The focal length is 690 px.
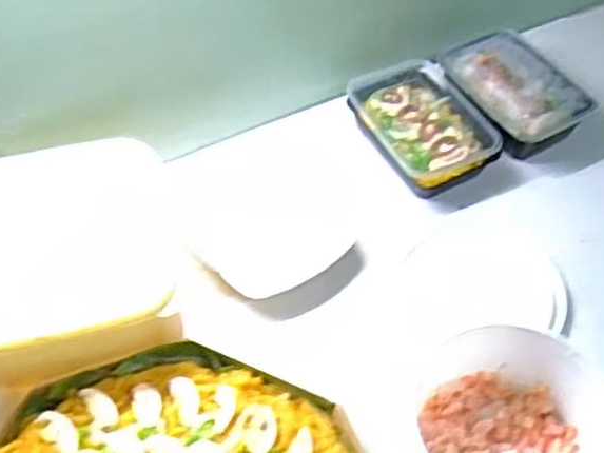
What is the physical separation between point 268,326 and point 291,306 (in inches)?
1.25

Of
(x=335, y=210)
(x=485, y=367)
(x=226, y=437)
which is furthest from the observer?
(x=335, y=210)

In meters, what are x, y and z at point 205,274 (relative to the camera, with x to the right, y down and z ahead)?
(-0.099, 0.049, 0.702)

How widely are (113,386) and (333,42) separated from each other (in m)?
0.48

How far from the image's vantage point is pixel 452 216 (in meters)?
0.78

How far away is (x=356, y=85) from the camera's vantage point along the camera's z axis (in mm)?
838

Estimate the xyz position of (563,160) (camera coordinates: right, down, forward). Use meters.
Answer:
(0.301, -0.076, 0.809)

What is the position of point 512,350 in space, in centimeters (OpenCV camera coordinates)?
(18.5, 10.9, 61.6)

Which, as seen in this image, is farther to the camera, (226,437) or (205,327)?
(205,327)

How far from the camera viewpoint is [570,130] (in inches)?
32.19

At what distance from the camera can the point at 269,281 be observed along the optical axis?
2.315ft

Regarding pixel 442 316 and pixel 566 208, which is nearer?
pixel 442 316

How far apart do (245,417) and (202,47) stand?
0.39m

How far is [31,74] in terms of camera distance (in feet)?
2.13

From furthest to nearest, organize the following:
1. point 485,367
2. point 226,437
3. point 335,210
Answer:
point 335,210 → point 485,367 → point 226,437

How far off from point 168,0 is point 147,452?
41.7cm

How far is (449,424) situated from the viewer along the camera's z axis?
61.0 cm

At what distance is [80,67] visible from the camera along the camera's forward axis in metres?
0.67

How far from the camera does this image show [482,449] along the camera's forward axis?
59.7 centimetres

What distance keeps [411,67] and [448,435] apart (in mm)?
469

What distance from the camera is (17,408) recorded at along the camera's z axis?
0.60 metres

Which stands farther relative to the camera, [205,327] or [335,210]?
[335,210]

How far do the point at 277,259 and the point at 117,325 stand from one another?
19.2cm
